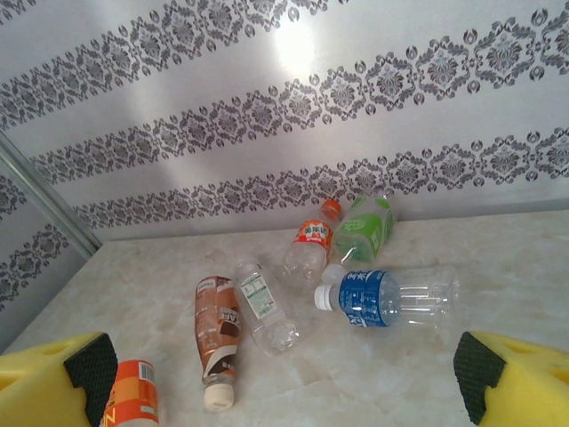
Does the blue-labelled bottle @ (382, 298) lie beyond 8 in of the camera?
yes

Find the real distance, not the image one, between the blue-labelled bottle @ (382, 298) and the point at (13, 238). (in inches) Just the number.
29.9

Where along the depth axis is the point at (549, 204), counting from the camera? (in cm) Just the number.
45.5

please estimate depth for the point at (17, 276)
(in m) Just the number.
0.722

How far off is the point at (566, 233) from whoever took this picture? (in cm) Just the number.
40.8

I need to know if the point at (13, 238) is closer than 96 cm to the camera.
yes

